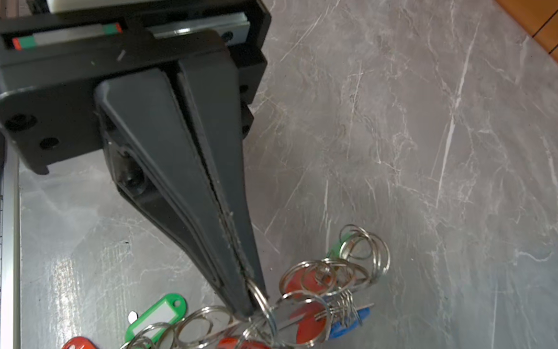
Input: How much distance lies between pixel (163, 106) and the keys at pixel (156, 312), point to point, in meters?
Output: 0.196
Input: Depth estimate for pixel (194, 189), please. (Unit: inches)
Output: 3.9
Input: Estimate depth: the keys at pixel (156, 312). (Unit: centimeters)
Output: 24.2
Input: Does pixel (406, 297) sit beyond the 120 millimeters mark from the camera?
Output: Yes
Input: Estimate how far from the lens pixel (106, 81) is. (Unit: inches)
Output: 3.6
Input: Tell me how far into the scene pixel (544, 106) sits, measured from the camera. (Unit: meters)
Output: 0.457
